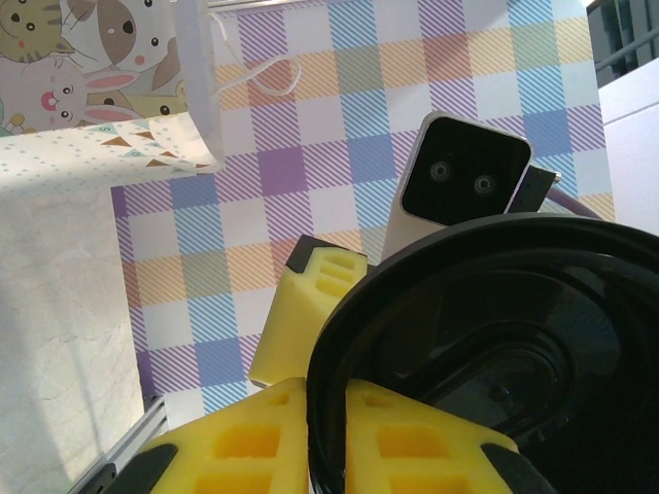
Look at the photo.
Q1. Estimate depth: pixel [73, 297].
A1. about 21.3 inches

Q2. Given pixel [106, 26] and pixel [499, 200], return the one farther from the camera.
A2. pixel [106, 26]

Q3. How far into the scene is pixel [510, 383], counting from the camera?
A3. about 3.7 inches

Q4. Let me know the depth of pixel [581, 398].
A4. about 3.7 inches

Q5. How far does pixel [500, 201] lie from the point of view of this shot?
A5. about 6.4 inches

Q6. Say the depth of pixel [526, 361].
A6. about 3.6 inches

